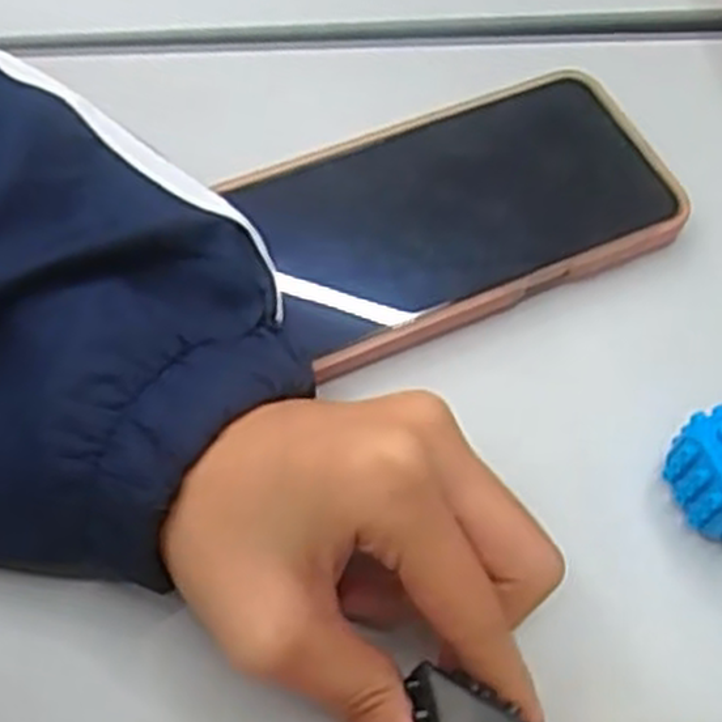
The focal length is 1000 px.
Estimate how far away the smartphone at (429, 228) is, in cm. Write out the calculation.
Opposite edges: (288, 330), (672, 177)
True size across the line of sight ~ 14.7 cm
Apparent size = sqrt((672 - 288)**2 + (330 - 177)**2) = 413 px
Distance = focal length * true size / apparent size = 1000 * 14.7 / 413 = 35.6 cm
